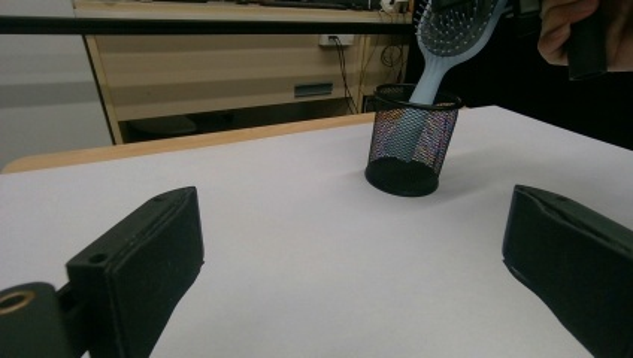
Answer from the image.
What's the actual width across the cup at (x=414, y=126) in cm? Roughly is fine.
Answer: roughly 7 centimetres
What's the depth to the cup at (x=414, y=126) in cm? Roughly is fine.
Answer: roughly 30 centimetres
